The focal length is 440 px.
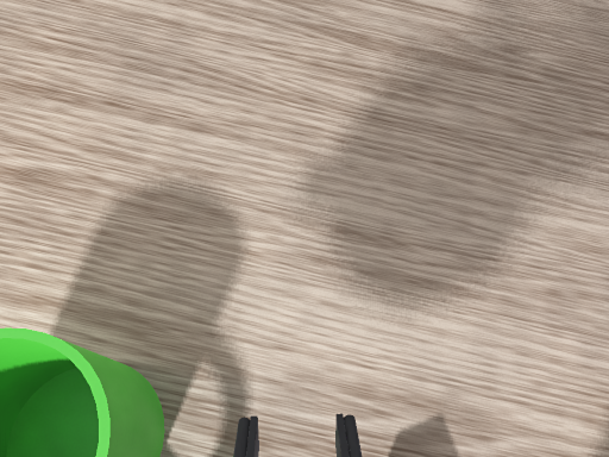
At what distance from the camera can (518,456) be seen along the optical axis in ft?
0.686

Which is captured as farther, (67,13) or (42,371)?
(67,13)

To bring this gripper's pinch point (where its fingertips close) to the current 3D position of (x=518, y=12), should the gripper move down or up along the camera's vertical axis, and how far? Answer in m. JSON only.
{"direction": "up", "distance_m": 0.212}

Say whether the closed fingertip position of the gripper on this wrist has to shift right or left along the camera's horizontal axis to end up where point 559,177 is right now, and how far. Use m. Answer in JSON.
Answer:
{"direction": "right", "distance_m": 0.159}

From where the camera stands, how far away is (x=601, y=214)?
0.873ft

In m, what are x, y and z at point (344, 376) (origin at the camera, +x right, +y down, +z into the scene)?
(0.019, 0.072, 0.216)

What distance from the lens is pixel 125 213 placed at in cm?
23.8

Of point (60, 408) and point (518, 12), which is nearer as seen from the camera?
point (60, 408)

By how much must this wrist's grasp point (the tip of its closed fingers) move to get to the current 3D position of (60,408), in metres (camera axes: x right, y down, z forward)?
(-0.105, 0.027, 0.079)

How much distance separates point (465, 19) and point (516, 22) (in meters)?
0.039

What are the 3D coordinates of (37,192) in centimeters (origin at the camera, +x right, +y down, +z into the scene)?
(-14.3, -1.9, 23.8)

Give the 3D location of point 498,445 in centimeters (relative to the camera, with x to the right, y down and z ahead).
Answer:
(9.2, 10.3, 21.0)

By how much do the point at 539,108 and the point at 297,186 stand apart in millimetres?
173

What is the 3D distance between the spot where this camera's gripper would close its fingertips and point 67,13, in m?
0.298

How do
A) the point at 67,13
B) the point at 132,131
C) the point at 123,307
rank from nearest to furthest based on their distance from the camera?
the point at 123,307, the point at 132,131, the point at 67,13

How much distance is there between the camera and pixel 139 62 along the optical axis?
0.278 m

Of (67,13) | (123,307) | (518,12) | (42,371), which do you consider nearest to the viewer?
(42,371)

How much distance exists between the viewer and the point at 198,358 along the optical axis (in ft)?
0.697

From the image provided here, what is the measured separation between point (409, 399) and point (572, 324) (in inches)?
3.94

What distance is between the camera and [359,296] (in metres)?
0.232

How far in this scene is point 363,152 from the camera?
10.52 inches

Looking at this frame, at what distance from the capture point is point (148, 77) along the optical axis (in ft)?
0.897

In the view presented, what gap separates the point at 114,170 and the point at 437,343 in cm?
19.6

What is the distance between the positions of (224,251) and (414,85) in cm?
16.6

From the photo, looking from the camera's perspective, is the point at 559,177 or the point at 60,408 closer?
the point at 60,408

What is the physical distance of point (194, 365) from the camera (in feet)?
0.692

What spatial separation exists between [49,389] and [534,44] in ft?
1.193
